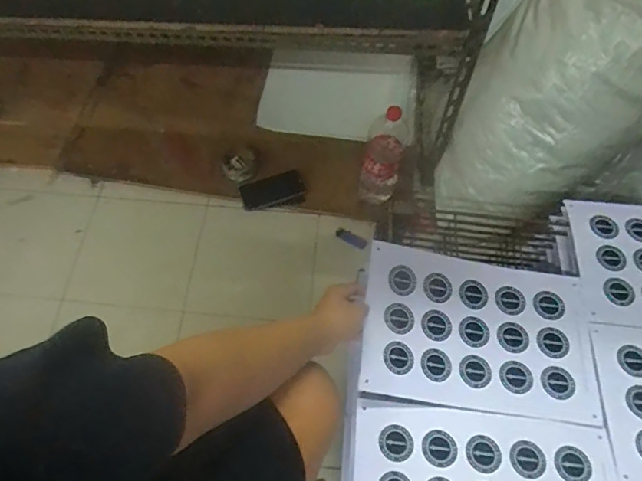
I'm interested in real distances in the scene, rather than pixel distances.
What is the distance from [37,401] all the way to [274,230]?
3.129 ft

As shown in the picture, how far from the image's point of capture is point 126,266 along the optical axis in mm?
1226

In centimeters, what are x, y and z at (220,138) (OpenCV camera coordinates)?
(-30.0, -30.5, 139.8)

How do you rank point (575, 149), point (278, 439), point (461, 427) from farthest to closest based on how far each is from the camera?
point (575, 149)
point (461, 427)
point (278, 439)

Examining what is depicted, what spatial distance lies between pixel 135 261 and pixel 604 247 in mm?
1039

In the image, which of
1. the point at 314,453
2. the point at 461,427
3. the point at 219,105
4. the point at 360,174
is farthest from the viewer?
the point at 219,105

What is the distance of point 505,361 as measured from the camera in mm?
684

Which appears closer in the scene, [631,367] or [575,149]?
[631,367]

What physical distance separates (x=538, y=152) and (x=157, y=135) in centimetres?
100.4

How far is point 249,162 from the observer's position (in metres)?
1.250

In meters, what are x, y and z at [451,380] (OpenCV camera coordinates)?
(0.178, 0.192, 0.666)

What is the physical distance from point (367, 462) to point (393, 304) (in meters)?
0.211

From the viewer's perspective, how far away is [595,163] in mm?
1076

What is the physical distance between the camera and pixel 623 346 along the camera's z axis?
0.702m

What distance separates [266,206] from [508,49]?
664 mm

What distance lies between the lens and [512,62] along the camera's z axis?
105.5cm

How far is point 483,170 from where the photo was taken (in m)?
1.106

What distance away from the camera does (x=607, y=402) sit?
66.7 centimetres

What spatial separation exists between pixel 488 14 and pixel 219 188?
735 mm

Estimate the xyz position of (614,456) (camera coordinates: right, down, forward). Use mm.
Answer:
(375, 277, 636)

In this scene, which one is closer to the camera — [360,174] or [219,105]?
[360,174]

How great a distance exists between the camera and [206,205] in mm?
1241

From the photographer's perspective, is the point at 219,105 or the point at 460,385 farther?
the point at 219,105
